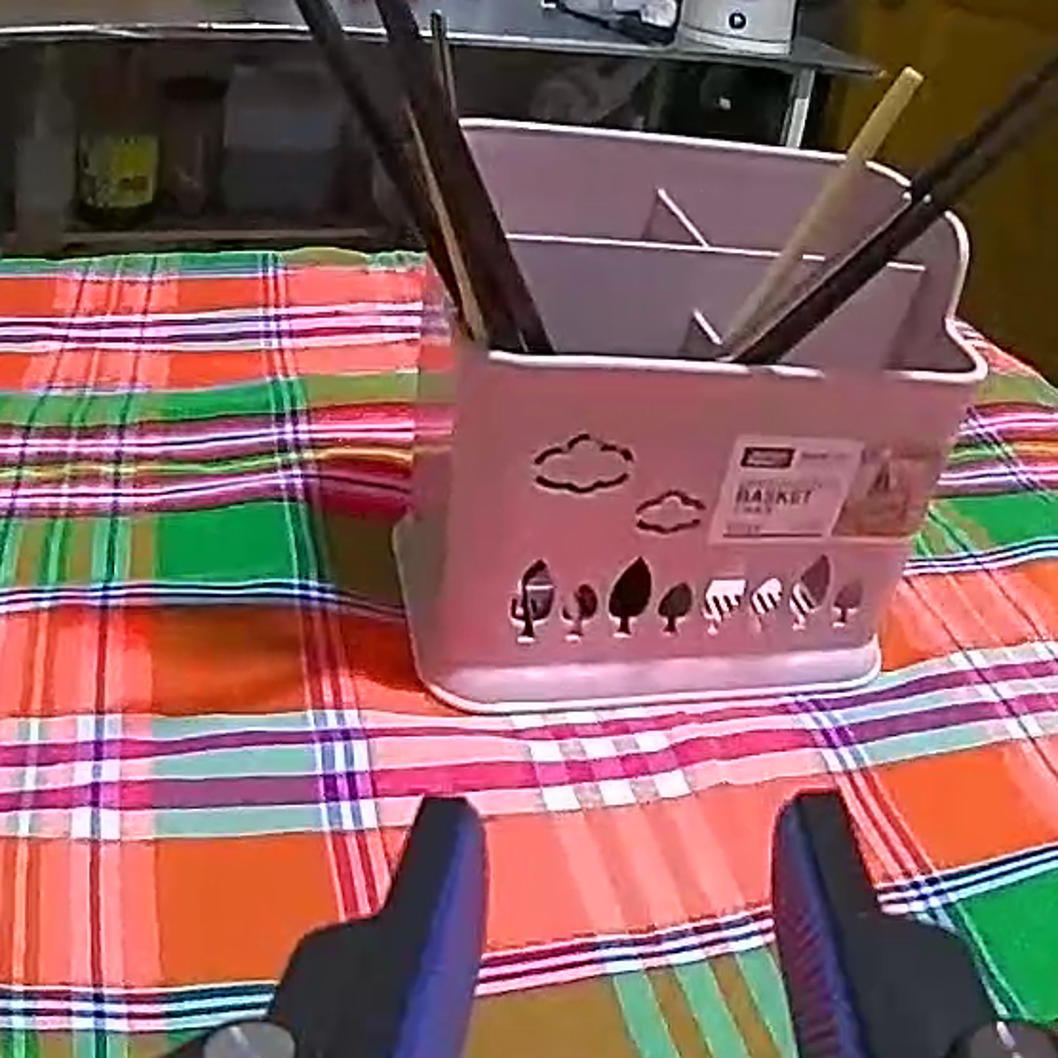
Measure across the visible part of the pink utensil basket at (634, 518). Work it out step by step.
Actual size ≈ 17.2 cm
Edges: (662, 703), (723, 143)
Apparent size = √((723 − 662)² + (703 − 143)²) = 563 px
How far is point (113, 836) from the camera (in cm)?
25.6
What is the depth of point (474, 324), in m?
0.271
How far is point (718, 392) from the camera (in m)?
0.286
